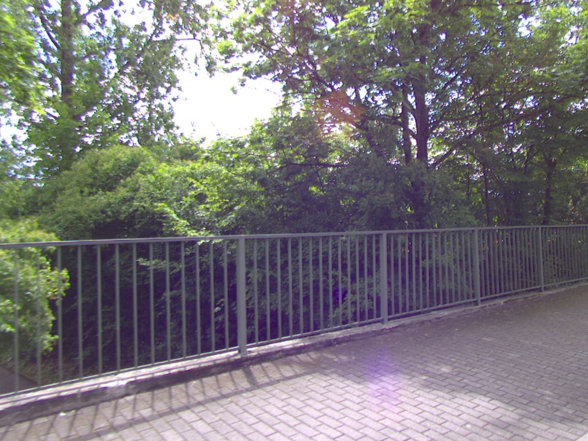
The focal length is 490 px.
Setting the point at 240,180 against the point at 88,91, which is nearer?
the point at 240,180

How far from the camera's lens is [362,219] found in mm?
8071

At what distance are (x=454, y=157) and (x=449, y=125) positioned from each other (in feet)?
2.33

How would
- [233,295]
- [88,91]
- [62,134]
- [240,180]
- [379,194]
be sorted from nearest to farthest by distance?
[379,194], [240,180], [233,295], [88,91], [62,134]

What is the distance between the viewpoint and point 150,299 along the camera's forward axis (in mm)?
15082

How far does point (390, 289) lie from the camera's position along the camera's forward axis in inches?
318

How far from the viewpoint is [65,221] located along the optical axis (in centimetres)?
1197

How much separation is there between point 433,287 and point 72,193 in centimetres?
903

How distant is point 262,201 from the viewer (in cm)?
1023

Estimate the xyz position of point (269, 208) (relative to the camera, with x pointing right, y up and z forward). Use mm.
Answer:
(-480, 232, 9906)

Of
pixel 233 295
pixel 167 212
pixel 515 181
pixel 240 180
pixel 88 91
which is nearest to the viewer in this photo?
pixel 515 181

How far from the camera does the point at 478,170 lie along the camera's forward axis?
1088 centimetres

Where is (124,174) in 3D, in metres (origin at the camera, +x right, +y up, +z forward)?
(-4.45, 1.16, 13.28)

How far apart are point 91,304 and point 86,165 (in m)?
3.55

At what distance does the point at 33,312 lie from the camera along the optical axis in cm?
1531

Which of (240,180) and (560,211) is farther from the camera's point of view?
(560,211)

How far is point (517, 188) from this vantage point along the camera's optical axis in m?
9.33

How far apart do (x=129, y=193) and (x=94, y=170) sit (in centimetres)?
232

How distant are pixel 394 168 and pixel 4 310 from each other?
47.7ft

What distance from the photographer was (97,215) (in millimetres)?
11855

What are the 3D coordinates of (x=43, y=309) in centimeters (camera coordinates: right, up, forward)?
(-727, -249, 1484)

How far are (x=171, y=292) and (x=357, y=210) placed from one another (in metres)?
4.42

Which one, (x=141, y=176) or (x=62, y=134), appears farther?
(x=62, y=134)
